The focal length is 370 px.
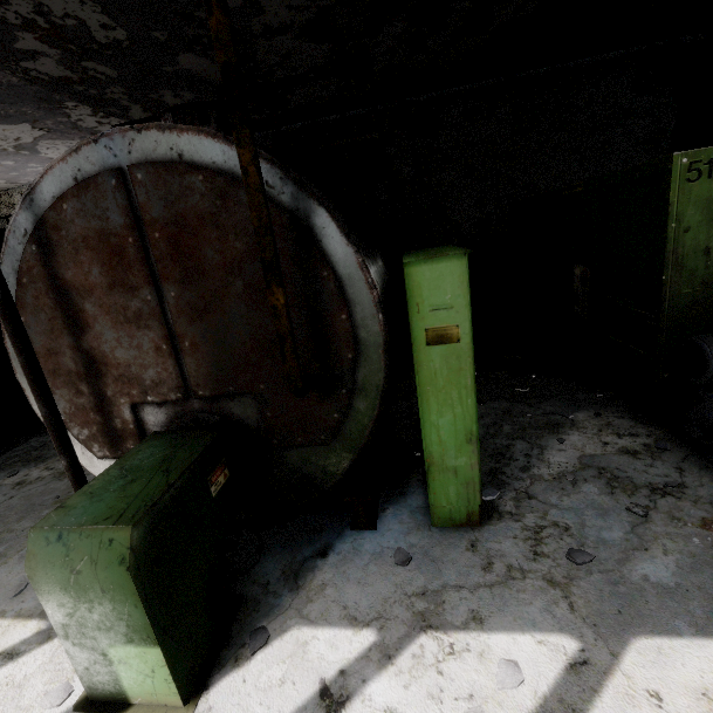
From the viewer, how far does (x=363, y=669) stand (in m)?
2.45

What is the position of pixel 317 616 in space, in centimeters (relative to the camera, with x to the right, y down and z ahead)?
(-30, 197, 284)

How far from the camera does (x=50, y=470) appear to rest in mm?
5771

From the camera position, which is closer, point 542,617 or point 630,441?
point 542,617

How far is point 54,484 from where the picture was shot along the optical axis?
17.5 feet

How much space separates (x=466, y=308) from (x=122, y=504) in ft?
8.88

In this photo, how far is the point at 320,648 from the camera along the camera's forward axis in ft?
8.58

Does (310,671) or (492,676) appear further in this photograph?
(310,671)

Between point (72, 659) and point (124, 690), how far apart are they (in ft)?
1.28

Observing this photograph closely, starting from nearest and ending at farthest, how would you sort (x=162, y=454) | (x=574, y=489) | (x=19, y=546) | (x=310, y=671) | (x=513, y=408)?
1. (x=310, y=671)
2. (x=162, y=454)
3. (x=574, y=489)
4. (x=19, y=546)
5. (x=513, y=408)

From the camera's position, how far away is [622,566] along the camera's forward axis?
2.90m

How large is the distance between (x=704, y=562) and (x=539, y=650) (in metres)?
1.52

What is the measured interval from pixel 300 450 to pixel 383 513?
44.8 inches

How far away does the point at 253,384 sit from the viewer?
3248 mm

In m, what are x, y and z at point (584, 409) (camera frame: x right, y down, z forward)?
(3.13, 0.72, 5.22)

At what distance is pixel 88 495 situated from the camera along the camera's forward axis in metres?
2.46

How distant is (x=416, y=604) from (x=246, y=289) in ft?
9.03

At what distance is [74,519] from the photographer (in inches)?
87.9

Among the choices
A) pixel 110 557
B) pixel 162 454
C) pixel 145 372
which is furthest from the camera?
pixel 145 372

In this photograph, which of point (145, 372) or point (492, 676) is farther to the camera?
point (145, 372)

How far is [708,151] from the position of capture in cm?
365

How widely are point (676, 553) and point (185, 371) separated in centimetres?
425

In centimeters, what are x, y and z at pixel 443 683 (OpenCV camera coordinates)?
(53, 201, 232)
